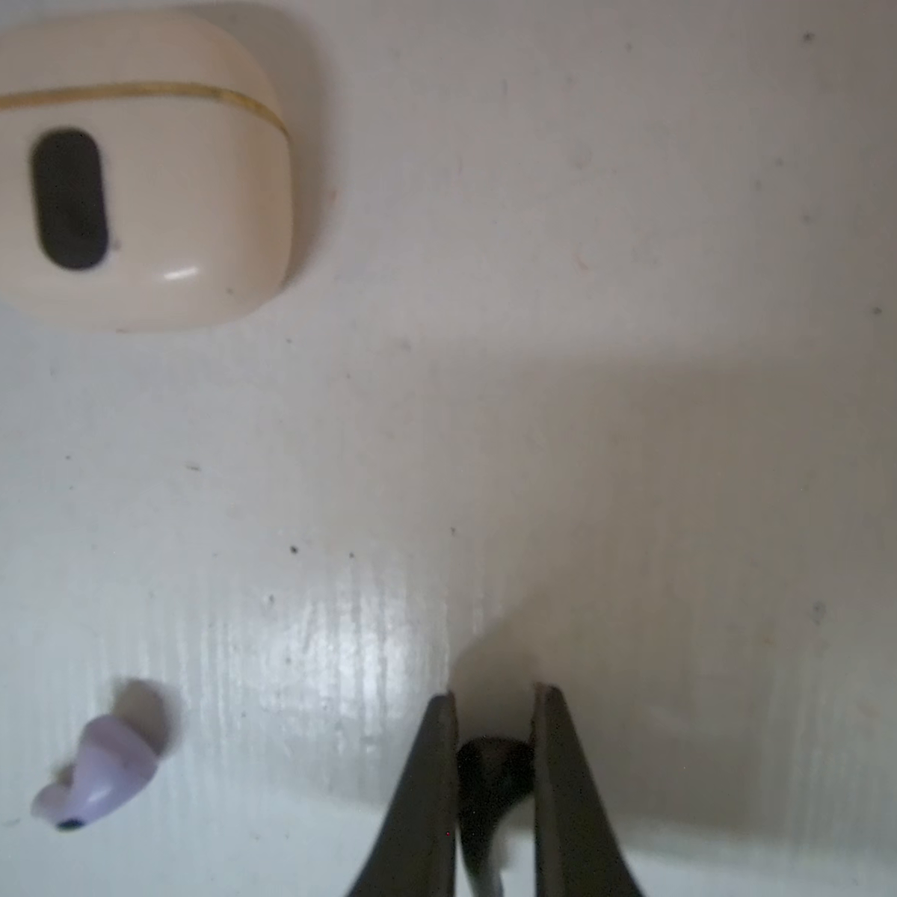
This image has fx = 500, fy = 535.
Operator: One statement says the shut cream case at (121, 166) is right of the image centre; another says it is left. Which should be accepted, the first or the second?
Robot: the second
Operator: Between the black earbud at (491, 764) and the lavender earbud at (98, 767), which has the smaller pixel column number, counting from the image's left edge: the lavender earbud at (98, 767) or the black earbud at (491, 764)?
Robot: the lavender earbud
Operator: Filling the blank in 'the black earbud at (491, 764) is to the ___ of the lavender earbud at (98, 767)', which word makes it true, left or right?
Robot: right
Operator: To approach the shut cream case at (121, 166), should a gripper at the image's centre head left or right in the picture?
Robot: left
